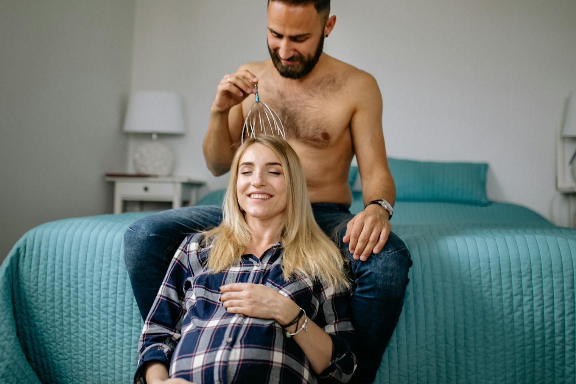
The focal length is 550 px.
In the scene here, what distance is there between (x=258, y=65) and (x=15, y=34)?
1288 millimetres

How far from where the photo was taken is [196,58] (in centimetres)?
373

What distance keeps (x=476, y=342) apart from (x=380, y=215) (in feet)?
1.25

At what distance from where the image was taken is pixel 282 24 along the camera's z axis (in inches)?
64.8

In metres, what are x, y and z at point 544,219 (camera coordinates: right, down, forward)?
(1.30, 0.14, 2.84)

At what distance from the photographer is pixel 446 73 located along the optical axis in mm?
3462

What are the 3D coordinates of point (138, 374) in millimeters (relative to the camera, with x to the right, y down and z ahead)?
(-320, 390, 1169)

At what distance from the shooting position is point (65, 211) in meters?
3.00

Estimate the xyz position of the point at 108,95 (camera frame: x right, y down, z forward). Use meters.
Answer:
(-1.16, -0.63, 3.47)

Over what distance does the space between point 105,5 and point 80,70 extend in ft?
1.75

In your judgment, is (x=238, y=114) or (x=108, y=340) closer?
(x=108, y=340)

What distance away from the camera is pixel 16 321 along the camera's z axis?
155 cm

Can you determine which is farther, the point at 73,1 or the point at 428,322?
the point at 73,1

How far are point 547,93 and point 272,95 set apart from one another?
2293 millimetres

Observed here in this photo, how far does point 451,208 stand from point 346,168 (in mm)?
1325

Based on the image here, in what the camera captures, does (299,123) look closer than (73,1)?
Yes

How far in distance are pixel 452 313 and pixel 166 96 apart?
8.40 ft

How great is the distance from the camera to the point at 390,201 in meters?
1.51

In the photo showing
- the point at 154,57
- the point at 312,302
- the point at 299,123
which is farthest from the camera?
the point at 154,57

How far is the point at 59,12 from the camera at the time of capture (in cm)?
286

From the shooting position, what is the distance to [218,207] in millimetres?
1615

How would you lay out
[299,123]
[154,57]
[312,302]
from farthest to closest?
[154,57]
[299,123]
[312,302]

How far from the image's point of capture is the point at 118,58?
3588 millimetres
